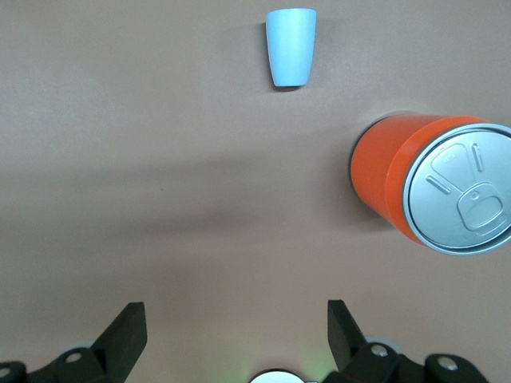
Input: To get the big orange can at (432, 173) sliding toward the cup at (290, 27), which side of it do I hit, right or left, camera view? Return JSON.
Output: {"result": "right"}
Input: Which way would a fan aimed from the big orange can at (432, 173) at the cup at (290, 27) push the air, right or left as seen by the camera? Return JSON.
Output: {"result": "left"}
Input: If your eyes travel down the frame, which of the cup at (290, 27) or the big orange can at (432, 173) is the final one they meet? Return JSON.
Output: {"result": "the big orange can"}
